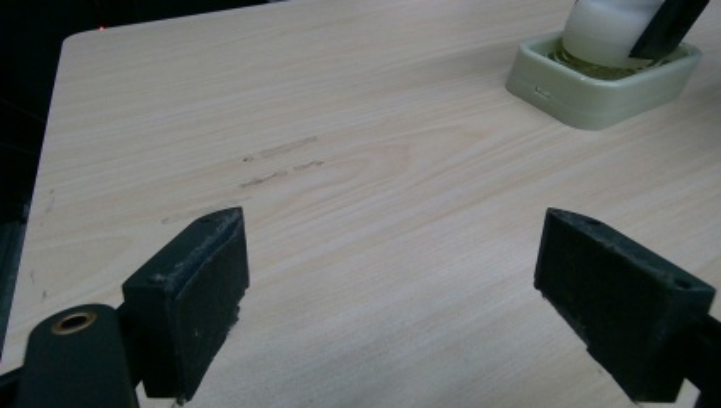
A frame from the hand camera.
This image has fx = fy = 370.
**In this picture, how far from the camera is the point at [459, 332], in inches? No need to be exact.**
6 inches

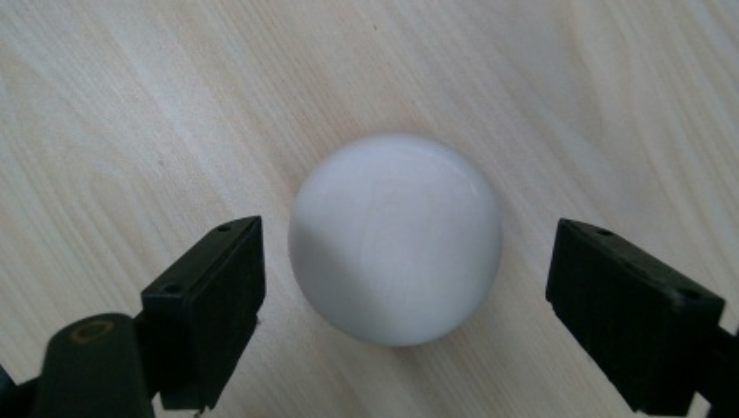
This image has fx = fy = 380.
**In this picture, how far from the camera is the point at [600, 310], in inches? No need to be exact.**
3 inches

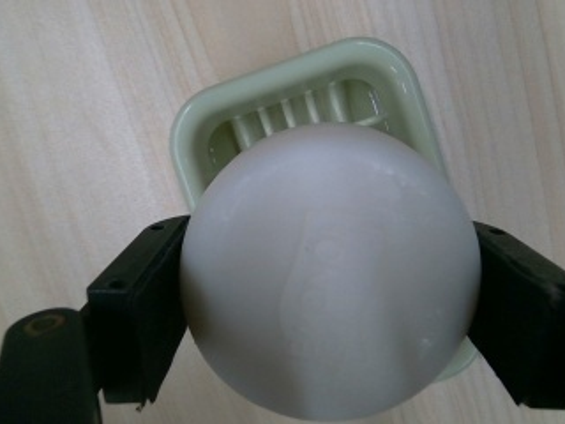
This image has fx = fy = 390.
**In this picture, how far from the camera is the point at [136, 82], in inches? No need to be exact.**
6 inches

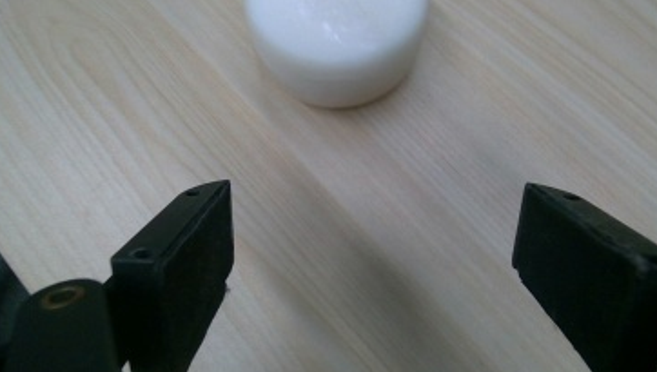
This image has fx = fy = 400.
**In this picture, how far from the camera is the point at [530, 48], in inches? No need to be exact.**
6 inches

